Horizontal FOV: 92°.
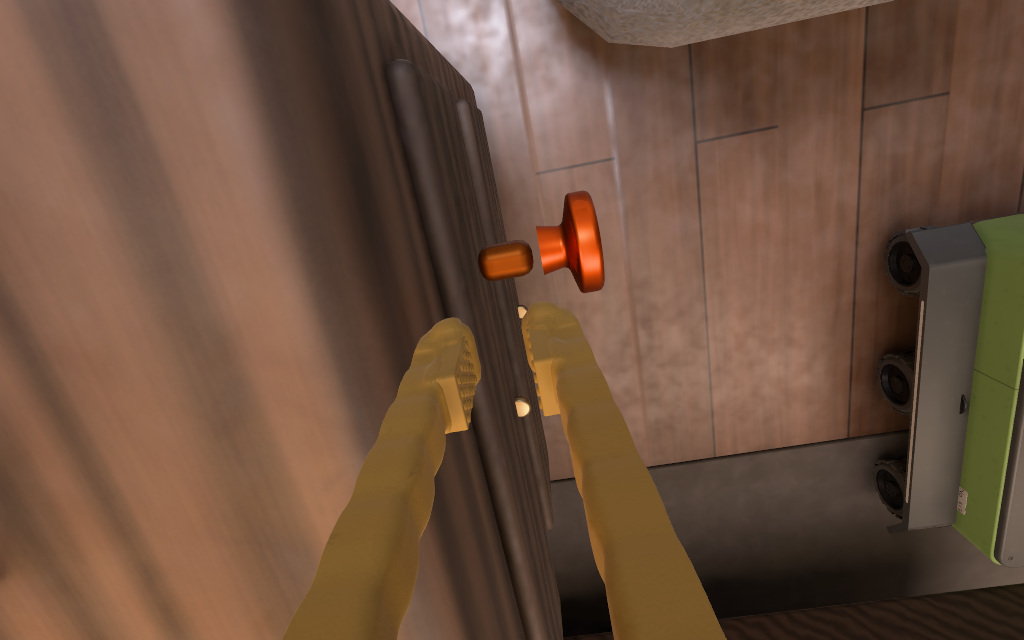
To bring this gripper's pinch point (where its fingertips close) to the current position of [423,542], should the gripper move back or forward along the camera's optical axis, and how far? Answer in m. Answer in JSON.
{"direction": "forward", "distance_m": 0.041}

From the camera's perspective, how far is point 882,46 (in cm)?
81.2

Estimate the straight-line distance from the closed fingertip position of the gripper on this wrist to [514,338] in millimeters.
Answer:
442

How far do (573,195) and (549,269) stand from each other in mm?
47

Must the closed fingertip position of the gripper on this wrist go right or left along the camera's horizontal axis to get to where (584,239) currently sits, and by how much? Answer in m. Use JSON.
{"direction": "right", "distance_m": 0.045}

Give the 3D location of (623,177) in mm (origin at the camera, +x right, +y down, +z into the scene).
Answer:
(199, -254, 890)

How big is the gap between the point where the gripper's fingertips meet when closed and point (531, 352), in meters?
0.03

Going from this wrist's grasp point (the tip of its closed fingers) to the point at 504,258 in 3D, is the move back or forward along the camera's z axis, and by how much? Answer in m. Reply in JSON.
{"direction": "forward", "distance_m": 0.127}

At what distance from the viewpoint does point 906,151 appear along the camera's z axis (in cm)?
86.6

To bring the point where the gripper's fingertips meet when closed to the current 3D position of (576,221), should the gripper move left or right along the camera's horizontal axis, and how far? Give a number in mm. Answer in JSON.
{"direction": "right", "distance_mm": 41}

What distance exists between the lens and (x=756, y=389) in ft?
3.37

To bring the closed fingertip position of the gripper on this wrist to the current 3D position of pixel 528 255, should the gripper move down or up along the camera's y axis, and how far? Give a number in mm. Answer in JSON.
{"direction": "up", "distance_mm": 48}

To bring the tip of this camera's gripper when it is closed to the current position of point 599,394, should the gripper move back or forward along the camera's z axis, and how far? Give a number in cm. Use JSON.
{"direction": "back", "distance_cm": 5.7}

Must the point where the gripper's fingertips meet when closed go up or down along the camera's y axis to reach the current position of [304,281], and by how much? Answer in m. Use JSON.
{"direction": "up", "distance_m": 0.022}

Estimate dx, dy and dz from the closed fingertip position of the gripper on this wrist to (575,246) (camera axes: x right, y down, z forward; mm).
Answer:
(41, -52, 117)

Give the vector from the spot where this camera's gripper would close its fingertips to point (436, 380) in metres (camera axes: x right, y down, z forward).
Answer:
(-0.017, 0.007, -0.036)

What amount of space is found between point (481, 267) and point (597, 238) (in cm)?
7.2

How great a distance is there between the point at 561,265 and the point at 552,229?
0.076 ft

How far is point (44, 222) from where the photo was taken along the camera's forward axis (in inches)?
6.24

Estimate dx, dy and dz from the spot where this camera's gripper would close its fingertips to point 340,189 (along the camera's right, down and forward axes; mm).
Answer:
(-57, -56, 4)
